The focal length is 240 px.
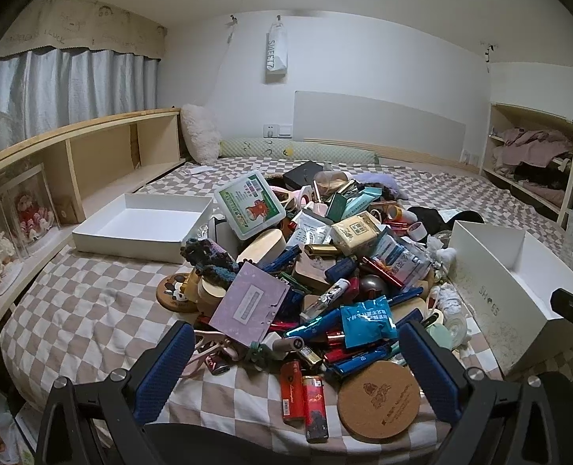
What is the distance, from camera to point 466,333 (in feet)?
0.833

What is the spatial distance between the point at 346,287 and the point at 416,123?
1440 mm

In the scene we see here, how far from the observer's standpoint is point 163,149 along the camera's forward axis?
42.54 inches

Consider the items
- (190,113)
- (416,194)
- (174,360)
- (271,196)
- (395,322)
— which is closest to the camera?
(174,360)

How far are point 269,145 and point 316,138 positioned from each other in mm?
292

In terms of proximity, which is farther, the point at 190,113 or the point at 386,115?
the point at 386,115

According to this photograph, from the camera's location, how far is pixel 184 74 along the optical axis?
3.886 ft

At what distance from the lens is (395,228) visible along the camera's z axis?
55.1 cm

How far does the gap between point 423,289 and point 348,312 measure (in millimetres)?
137

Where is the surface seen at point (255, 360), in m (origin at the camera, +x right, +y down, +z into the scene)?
(-0.038, 0.149, 0.256)

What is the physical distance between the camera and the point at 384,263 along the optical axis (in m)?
0.361

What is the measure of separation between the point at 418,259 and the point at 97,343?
0.494 meters

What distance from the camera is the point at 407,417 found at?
18.2 cm

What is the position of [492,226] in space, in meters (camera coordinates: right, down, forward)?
(0.458, -0.026, 0.401)

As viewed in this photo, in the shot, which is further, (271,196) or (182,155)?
(182,155)

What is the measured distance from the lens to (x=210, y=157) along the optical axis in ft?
3.794

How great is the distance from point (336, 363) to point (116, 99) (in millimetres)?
1374

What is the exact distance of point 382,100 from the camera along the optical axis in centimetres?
122.7

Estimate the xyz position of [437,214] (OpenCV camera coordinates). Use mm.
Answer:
(418, -59, 584)

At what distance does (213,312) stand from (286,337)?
0.336 feet

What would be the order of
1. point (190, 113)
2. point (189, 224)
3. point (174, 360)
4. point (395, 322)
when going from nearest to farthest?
1. point (174, 360)
2. point (395, 322)
3. point (189, 224)
4. point (190, 113)

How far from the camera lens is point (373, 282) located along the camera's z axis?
1.082 feet

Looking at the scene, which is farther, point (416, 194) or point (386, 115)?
point (386, 115)
